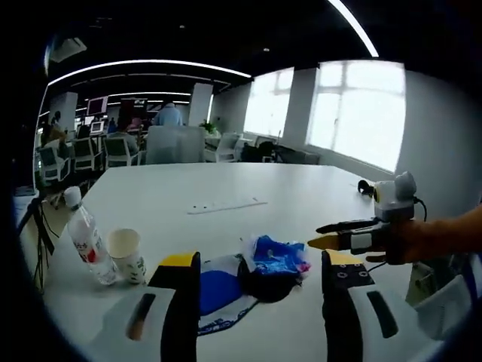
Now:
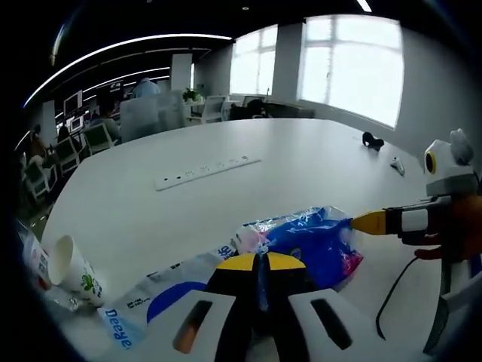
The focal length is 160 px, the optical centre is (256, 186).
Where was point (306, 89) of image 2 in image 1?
[314, 134]
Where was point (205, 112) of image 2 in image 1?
[219, 147]
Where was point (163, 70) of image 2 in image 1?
[184, 96]
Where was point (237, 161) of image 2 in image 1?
[249, 200]
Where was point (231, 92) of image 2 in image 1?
[245, 129]
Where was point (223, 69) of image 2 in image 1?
[240, 105]
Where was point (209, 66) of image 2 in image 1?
[227, 101]
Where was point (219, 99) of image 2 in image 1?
[234, 136]
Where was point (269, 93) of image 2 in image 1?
[280, 136]
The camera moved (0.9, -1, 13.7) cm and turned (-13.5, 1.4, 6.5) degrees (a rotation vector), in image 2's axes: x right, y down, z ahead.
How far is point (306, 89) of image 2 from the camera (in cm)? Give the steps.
Same point in image 1: (314, 134)
Lens distortion: too large to triangulate
Depth by eye ≈ 231.2 cm
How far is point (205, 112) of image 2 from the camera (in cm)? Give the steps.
Same point in image 1: (219, 147)
Lens distortion: too large to triangulate
Depth by eye ≈ 208.5 cm
